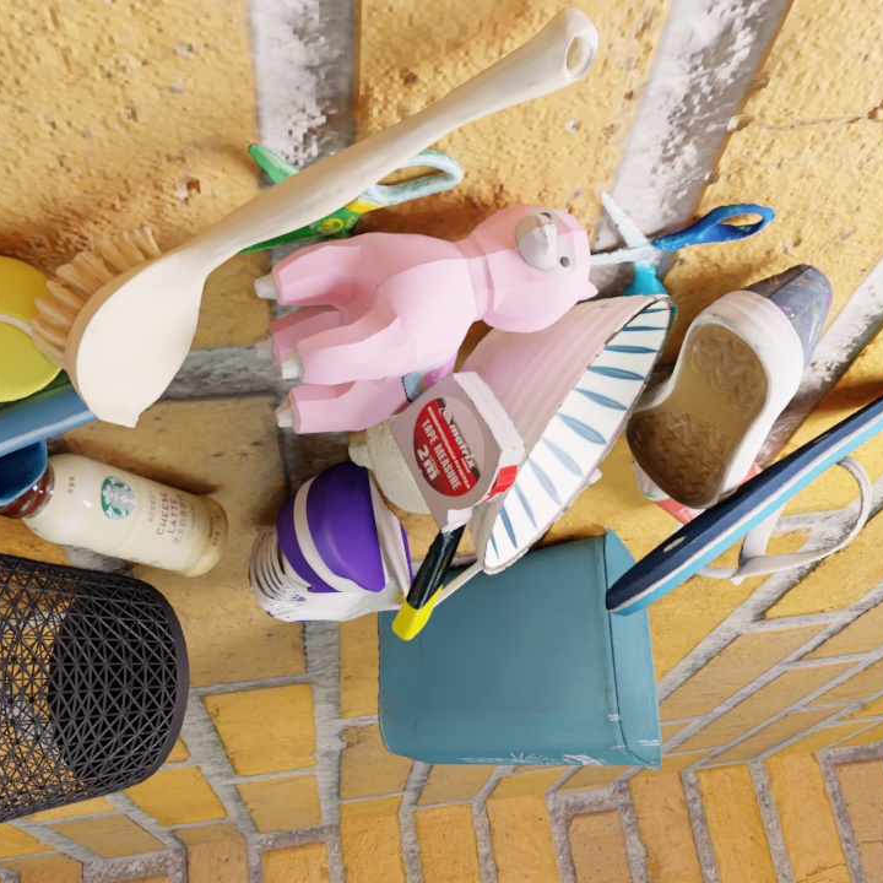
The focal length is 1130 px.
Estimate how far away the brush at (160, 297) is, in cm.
45.7
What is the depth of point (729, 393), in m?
0.65
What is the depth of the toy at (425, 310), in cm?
53.7
